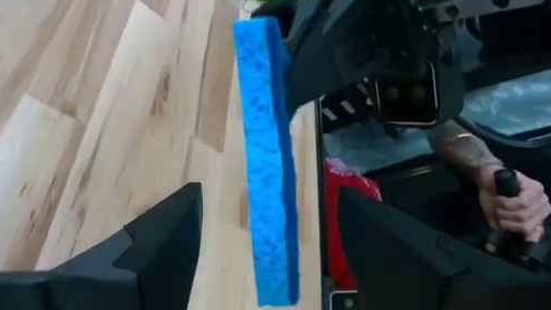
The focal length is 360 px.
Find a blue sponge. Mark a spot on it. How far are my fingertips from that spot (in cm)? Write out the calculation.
Where the fingertips would meet: pixel (278, 203), depth ≈ 11.0 cm
Blue sponge: pixel (260, 49), depth ≈ 12.7 cm
Ahead = object depth − fingertip depth = 12.7 − 11.0 = 1.7 cm
Right of the fingertips ≈ -0.5 cm
Down from the fingertips ≈ -5.2 cm
Total distance = √(ahead² + right² + down²) = √(1.7² + (-0.5)² + (-5.2)²) = 5.5 cm
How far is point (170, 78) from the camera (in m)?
0.329
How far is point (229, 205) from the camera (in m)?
0.340
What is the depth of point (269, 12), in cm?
24.1
